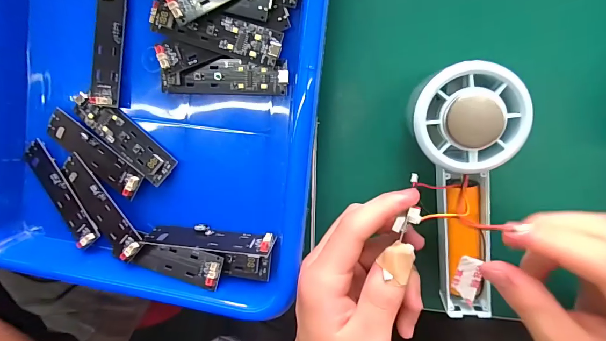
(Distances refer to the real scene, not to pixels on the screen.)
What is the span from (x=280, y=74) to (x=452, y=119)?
112 mm

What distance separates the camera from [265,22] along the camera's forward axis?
227 mm

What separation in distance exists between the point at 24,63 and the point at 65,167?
86mm

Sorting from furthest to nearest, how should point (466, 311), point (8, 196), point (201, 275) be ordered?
point (8, 196), point (201, 275), point (466, 311)

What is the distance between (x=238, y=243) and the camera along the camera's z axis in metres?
0.24

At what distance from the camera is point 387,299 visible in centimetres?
18.9

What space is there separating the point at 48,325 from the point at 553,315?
0.56 metres

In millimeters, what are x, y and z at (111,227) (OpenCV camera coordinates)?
(-142, 42, 265)

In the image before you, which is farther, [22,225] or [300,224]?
[22,225]

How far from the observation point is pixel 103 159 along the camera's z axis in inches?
10.41

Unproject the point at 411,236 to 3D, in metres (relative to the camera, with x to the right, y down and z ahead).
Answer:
(0.067, 0.040, 0.219)

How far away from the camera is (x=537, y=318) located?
0.18 metres

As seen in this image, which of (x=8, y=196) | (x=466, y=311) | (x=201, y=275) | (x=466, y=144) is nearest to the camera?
(x=466, y=144)

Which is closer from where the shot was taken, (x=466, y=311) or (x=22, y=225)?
(x=466, y=311)

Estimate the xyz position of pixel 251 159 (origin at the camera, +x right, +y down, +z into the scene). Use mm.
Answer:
(-36, -8, 251)

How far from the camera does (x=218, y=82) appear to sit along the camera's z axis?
243mm

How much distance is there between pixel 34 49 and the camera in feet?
0.91

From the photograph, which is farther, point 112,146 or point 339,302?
point 112,146

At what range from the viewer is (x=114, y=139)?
0.862ft

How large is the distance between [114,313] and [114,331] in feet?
0.10

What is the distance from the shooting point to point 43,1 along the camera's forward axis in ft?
0.91

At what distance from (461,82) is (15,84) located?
312 millimetres

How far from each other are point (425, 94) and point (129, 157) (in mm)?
208
